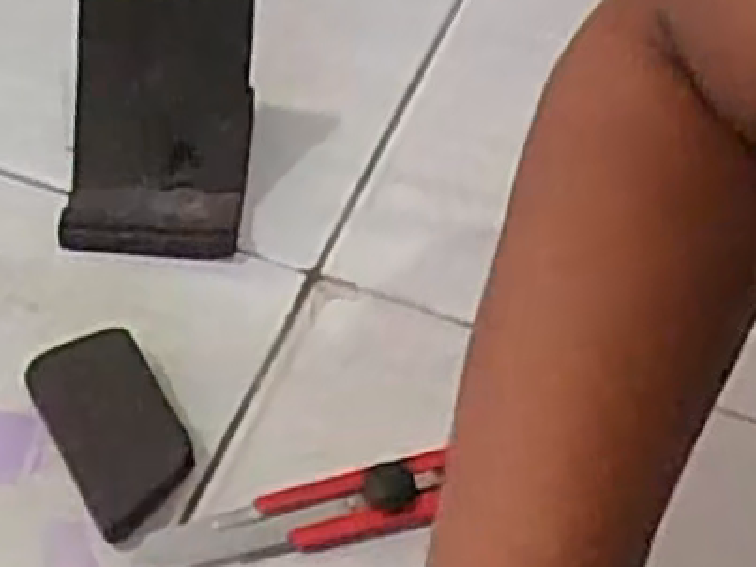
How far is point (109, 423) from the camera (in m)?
0.548
